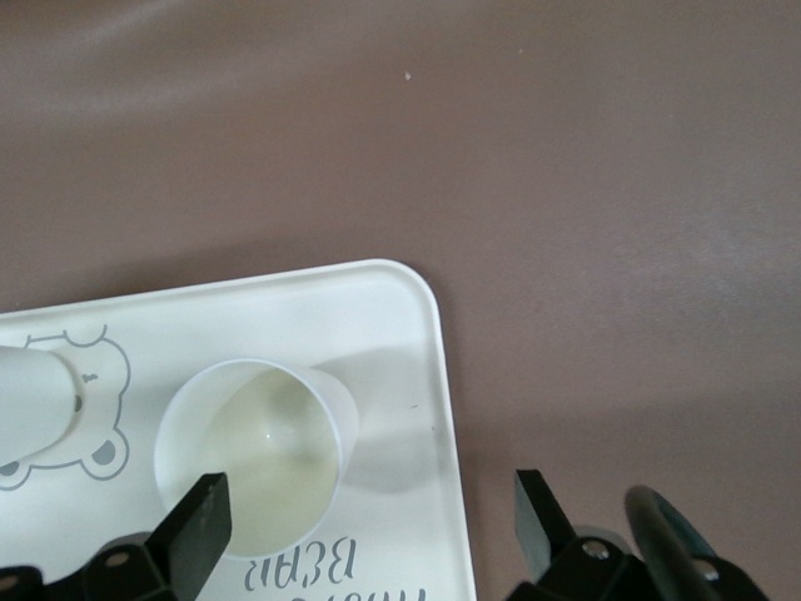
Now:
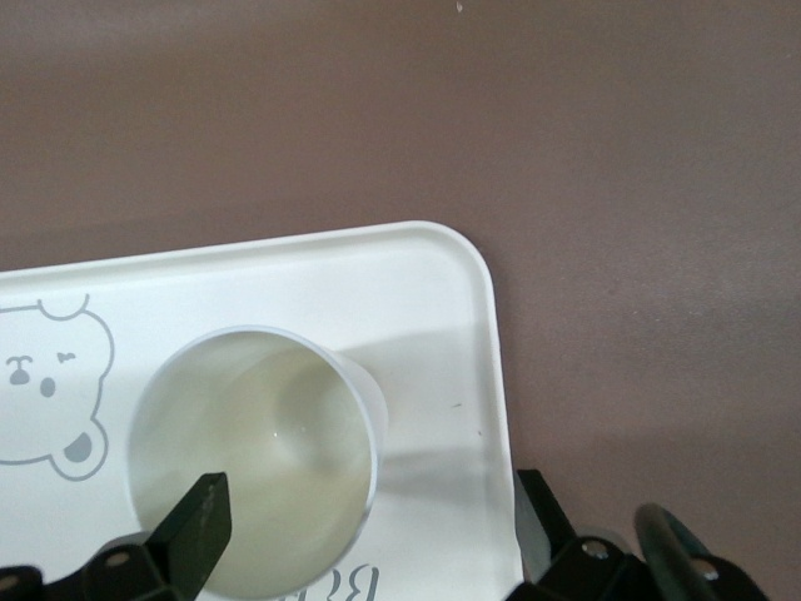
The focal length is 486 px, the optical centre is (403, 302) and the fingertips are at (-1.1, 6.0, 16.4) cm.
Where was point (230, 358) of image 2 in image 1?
[227, 380]
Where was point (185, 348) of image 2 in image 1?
[192, 378]
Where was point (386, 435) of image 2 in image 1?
[357, 431]
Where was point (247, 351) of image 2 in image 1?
[240, 372]
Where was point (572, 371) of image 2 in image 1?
[506, 375]
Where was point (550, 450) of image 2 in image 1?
[489, 438]
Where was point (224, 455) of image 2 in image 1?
[228, 453]
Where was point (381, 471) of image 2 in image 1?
[353, 461]
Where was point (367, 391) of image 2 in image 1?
[339, 398]
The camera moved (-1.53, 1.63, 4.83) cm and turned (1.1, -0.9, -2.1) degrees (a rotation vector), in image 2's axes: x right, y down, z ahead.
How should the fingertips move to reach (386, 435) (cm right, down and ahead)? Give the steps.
Same point in image 1: (357, 431)
Lens distortion: small
Without the rotation = (357, 431) rotated by (-1.1, 0.9, 2.1) degrees = (360, 439)
Parallax in x = 360 - 386 = -26 px
Pixels from centre = 360 - 403 = -43 px
Depth = (focal length · move right - pixels from centre · move ahead) / parallax = (486 · (-1.53) - (-43) · 4.83) / (-26) = (-743.58 - (-207.69)) / (-26) = -535.89 / (-26) = 20.6 cm
Right of the camera = (x - centre x) · depth / focal length = (386 - 403) · 20.6 / 486 = -0.7 cm
Down from the camera = (y - centre y) · depth / focal length = (435 - 302) · 20.6 / 486 = 5.6 cm
Offset = (right, down, depth) - fingertips = (-0.7, 5.6, 20.6) - (-1.1, 6.0, 16.4) = (0.4, -0.4, 4.2) cm
Between the fingers? no
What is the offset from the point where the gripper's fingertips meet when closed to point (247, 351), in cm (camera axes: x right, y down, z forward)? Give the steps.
Same point in image 1: (240, 372)
Lens distortion: small
Without the rotation = (240, 372) rotated by (-1.1, 0.9, 2.1) degrees = (245, 375)
Parallax in y = 375 - 351 = 24 px
Pixels from centre = 375 - 302 = 73 px
Depth = (focal length · move down - pixels from centre · move ahead) / parallax = (486 · 1.63 - 73 · 4.83) / 24 = (792.18 - 352.59) / 24 = 439.59 / 24 = 18.3 cm
Right of the camera = (x - centre x) · depth / focal length = (247 - 403) · 18.3 / 486 = -5.9 cm
Down from the camera = (y - centre y) · depth / focal length = (351 - 302) · 18.3 / 486 = 1.8 cm
Offset = (right, down, depth) - fingertips = (-5.9, 1.8, 18.3) - (-1.1, 6.0, 16.4) = (-4.8, -4.2, 1.9) cm
Between the fingers? no
